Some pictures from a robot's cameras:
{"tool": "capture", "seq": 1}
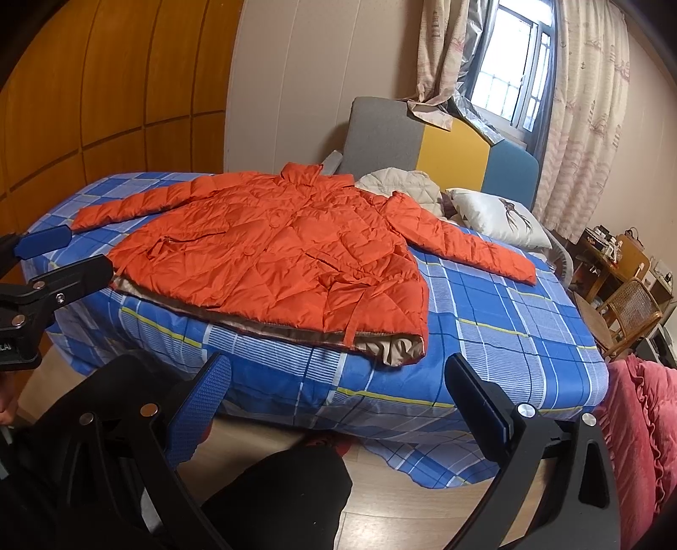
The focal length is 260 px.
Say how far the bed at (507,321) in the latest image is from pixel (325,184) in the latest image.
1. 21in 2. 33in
1. 21in

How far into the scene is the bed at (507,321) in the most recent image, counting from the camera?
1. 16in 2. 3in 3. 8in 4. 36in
1. 16in

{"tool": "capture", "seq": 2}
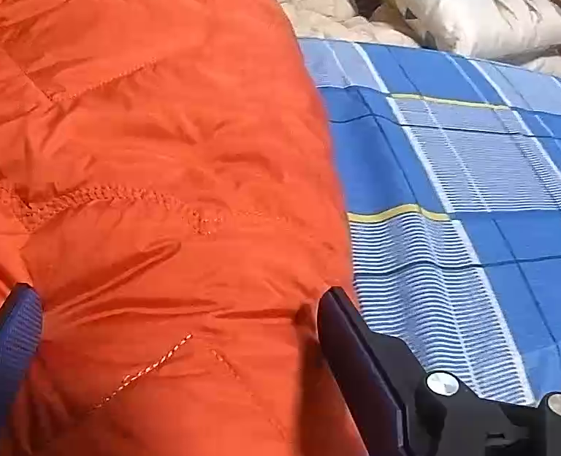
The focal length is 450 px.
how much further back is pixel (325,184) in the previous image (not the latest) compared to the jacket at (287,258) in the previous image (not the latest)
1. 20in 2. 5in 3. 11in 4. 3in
3. 11in

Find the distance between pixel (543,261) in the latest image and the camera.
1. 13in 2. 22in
1. 13in

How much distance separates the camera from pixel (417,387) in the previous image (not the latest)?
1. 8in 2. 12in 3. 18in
2. 12in

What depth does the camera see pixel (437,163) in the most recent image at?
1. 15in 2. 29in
1. 15in

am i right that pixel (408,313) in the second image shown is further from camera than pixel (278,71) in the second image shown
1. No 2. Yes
2. Yes

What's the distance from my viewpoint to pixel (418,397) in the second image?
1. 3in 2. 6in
1. 3in

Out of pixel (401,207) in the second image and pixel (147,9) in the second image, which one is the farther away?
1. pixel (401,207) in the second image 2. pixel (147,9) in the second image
1. pixel (401,207) in the second image

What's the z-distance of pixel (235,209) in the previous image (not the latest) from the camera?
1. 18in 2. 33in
1. 18in

